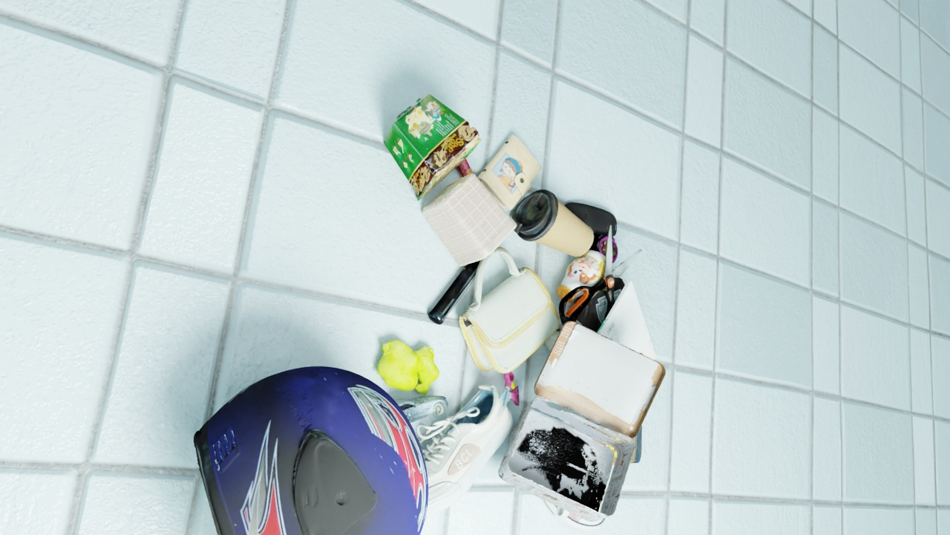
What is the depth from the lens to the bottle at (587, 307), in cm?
121.8
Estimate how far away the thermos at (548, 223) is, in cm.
117.5
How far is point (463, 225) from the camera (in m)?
1.024
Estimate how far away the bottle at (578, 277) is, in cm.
120.7
